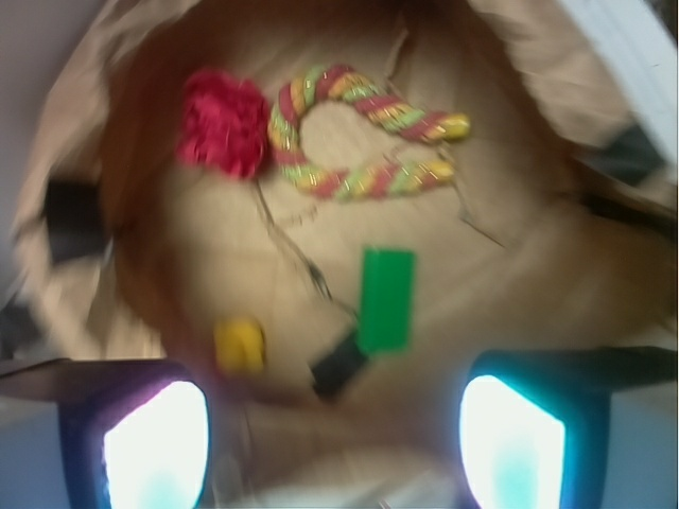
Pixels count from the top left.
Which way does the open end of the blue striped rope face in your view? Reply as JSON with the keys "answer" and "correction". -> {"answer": "right", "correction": "The striped rope is not blue; it is red, yellow and green."}
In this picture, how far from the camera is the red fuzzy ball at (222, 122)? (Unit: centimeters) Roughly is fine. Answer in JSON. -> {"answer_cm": 17}
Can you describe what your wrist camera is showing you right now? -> I'm looking down into what looks like a brown paper bag or paper-lined container with several small, colourful objects in it. There is a twisted striped rope-like piece bent into a curve, a red ruffled ball, a green block, and smaller yellow and black items. My two gripper fingers show at the bottom of the view, with bright glowing tips.
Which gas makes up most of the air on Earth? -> Nitrogen
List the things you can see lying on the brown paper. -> Striped rope, red ruffled ball, green block, small yellow object, small black object
